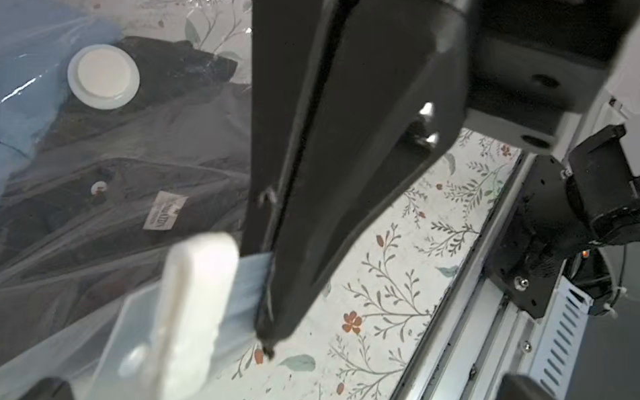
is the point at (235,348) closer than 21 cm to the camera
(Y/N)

Y

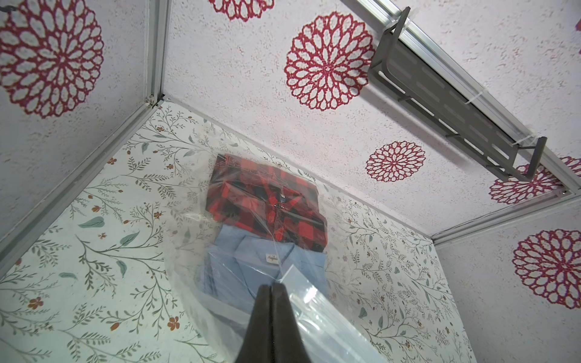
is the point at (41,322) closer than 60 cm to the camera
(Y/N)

Y

